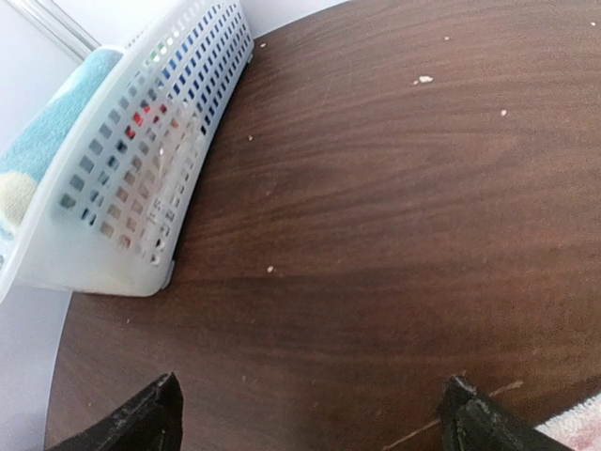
**Question:** How far forward must the end effector still travel before its fingertips come level with the white basket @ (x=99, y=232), in cm? Digits only.
**Answer:** 5.9

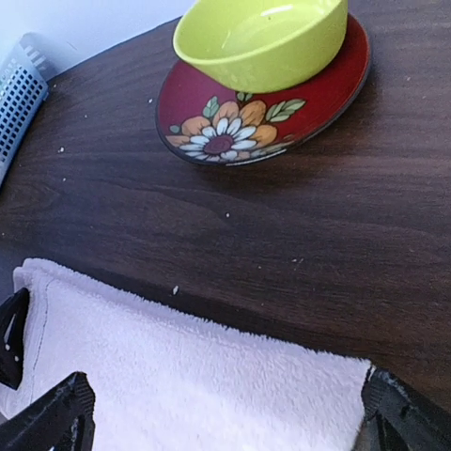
**Question:** How far forward must the end effector still travel before its fingertips come level with the bowl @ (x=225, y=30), in cm? Digits only.
**Answer:** 17.5

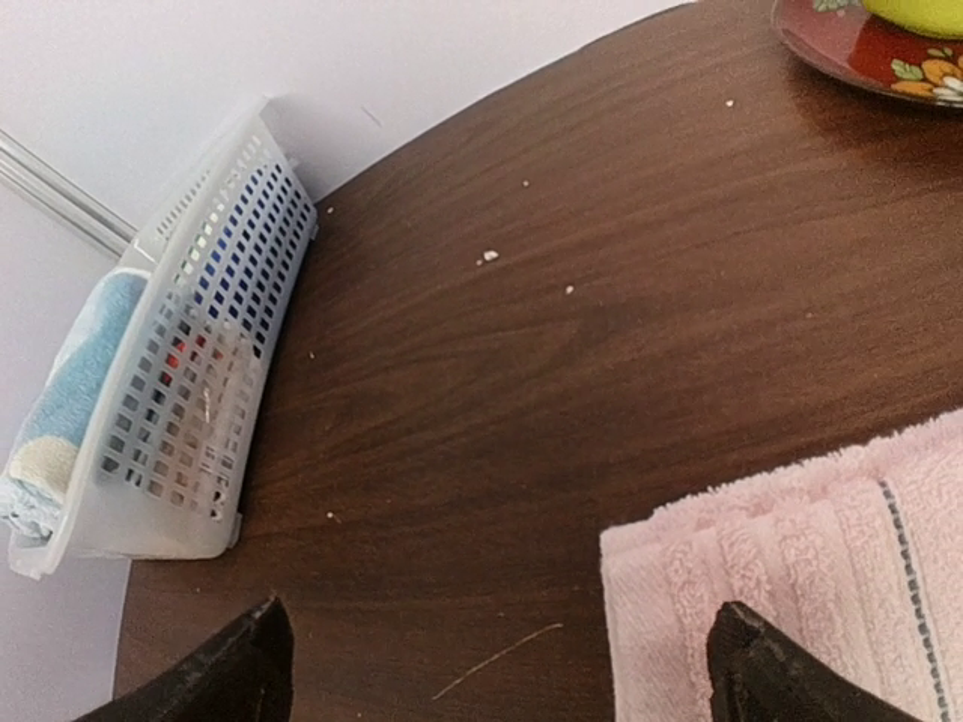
**Question:** How far forward must the end effector still travel before its fingertips come level with the white basket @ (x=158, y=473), in cm? Digits only.
**Answer:** 10.2

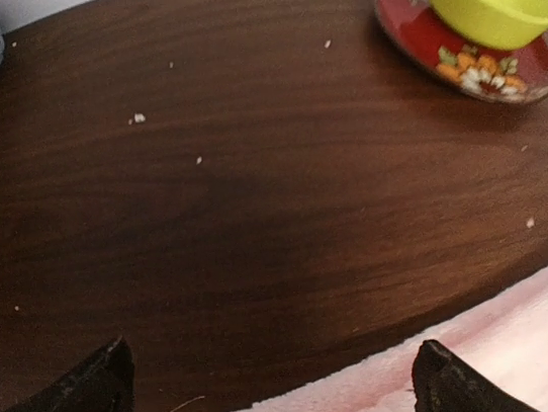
**Question:** How far forward must the end effector still travel before its fingertips come level with the towel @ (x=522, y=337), in cm? Digits only.
**Answer:** 2.3

